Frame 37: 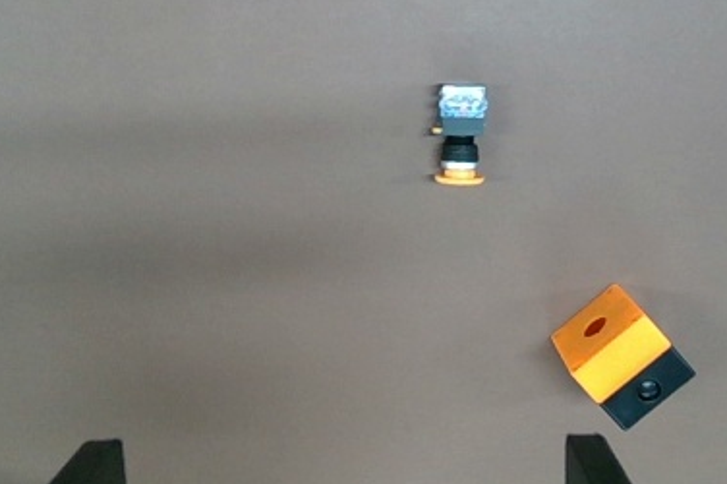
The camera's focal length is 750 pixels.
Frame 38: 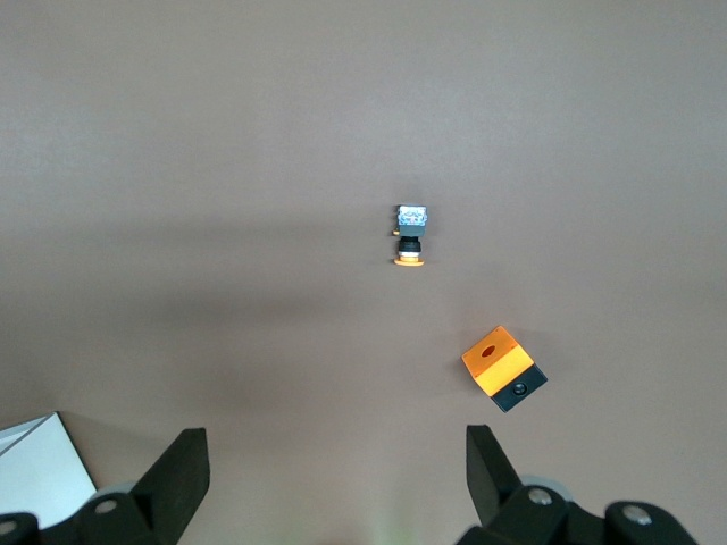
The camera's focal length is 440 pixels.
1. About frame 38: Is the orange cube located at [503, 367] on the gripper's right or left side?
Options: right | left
right
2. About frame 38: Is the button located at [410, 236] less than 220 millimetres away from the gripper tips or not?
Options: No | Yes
No
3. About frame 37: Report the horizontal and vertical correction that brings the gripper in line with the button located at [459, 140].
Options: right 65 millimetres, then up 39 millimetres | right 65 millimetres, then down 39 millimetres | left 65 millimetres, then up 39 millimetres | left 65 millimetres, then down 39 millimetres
right 65 millimetres, then up 39 millimetres
